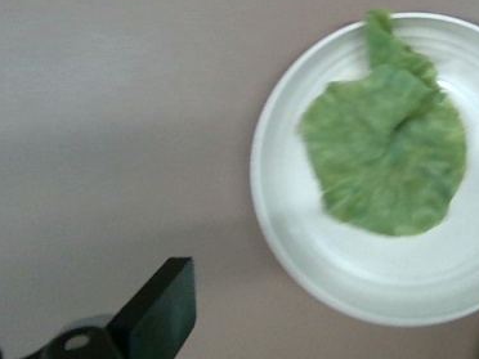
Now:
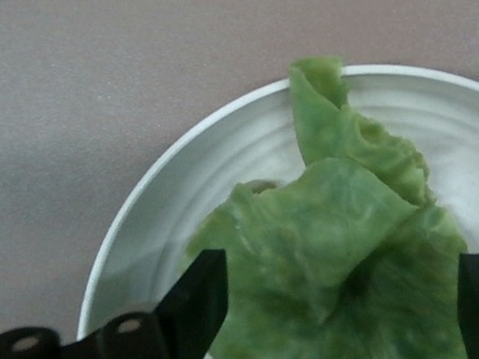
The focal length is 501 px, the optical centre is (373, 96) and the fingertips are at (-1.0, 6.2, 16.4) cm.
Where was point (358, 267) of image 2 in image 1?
[400, 124]
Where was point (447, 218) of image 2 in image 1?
[448, 98]
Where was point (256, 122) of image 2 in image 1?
[341, 47]
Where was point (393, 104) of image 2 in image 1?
[417, 35]
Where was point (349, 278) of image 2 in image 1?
[395, 130]
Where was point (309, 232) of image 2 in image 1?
[373, 104]
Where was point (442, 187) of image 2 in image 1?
[445, 81]
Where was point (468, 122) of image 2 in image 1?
[459, 45]
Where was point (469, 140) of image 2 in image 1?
[459, 55]
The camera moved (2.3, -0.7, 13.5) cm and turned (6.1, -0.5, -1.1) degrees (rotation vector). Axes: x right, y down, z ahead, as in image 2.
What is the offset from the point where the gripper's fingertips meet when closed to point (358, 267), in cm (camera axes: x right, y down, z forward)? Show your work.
In image 1: (400, 124)
Lens distortion: small
With the camera's turn undone = (400, 124) rotated by (-6.1, 0.5, 1.1) degrees = (404, 179)
Disparity in y = 179 − 267 = -88 px
Pixels from centre = 179 − 96 = 83 px
Depth = (focal length × move down − pixels from centre × move ahead) ÷ disparity = (501 × (-0.7) − 83 × 13.5) ÷ (-88) = (-350.7 − 1120.5) ÷ (-88) = -1471.2 ÷ (-88) = 16.7 cm
Right of the camera = (x − centre x) × depth ÷ focal length = (358 − 373) × 16.7 ÷ 501 = -0.5 cm
Down from the camera = (y − centre y) × depth ÷ focal length = (267 − 96) × 16.7 ÷ 501 = 5.7 cm
From the fingertips = (right, down, depth) − fingertips = (-0.5, 5.7, 16.7) − (-1.0, 6.2, 16.4) = (0.5, -0.5, 0.3) cm
Between the fingers? yes
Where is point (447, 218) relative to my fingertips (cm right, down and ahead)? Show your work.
In image 1: (448, 98)
Lens distortion: small
With the camera's turn undone = (448, 98) rotated by (-6.1, 0.5, 1.1) degrees = (452, 153)
Disparity in y = 153 − 218 = -65 px
Pixels from centre = 153 − 96 = 57 px
Depth = (focal length × move down − pixels from centre × move ahead) ÷ disparity = (501 × (-0.7) − 57 × 13.5) ÷ (-65) = (-350.7 − 769.5) ÷ (-65) = -1120.2 ÷ (-65) = 17.2 cm
Right of the camera = (x − centre x) × depth ÷ focal length = (447 − 373) × 17.2 ÷ 501 = 2.5 cm
Down from the camera = (y − centre y) × depth ÷ focal length = (218 − 96) × 17.2 ÷ 501 = 4.2 cm
From the fingertips = (right, down, depth) − fingertips = (2.5, 4.2, 17.2) − (-1.0, 6.2, 16.4) = (3.5, -2.0, 0.8) cm
Between the fingers? no
